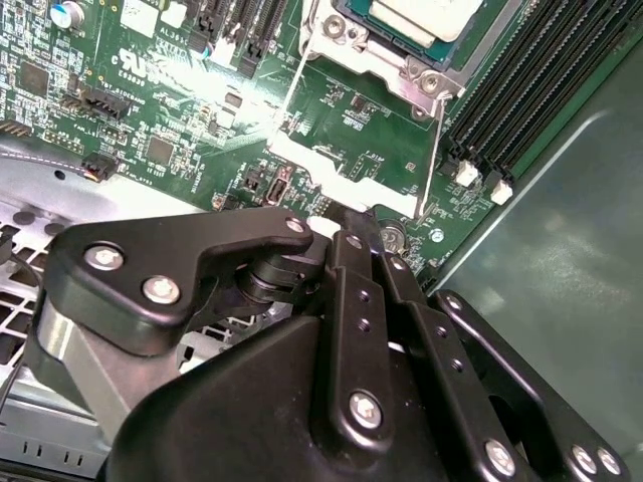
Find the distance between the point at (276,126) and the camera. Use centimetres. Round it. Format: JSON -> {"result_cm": 18}
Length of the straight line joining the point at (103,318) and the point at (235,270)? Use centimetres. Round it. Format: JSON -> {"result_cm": 4}
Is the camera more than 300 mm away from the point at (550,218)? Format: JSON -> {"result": false}
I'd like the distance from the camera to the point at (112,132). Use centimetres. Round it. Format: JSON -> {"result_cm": 19}
